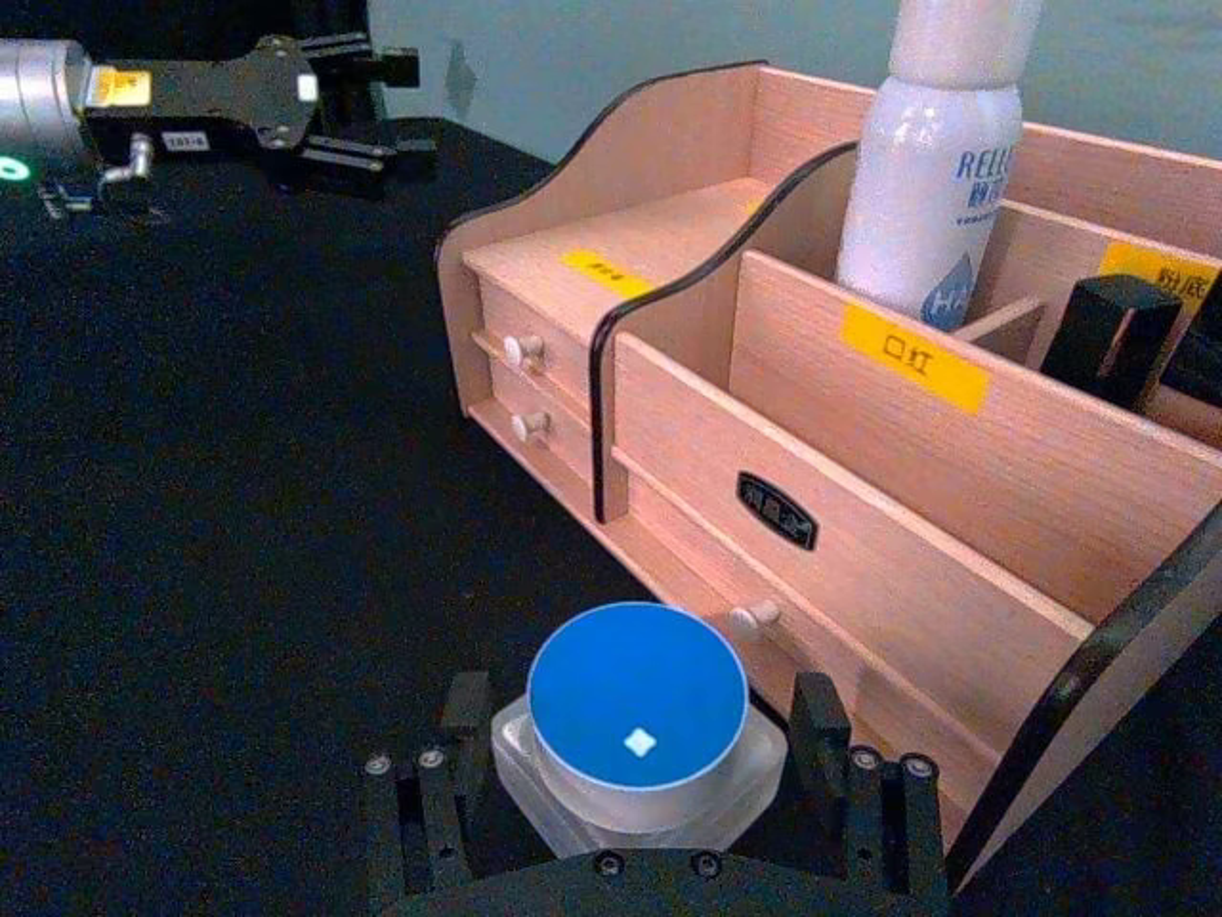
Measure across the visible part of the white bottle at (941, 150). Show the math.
True size ≈ 4.2 cm
Edge pixels: (866, 129), (1009, 170)
Size in the image = √((1009 − 866)² + (170 − 129)²) = 149 px
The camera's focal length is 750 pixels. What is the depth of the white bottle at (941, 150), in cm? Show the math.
Distance = focal length × true size / size in the image = 750 × 4.2 / 149 = 21.1 cm
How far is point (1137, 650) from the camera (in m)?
0.155
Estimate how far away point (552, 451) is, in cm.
33.8
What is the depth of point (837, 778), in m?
0.139
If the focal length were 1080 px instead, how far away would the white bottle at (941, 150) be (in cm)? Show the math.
Distance = focal length × true size / size in the image = 1080 × 4.2 / 149 = 30.4 cm
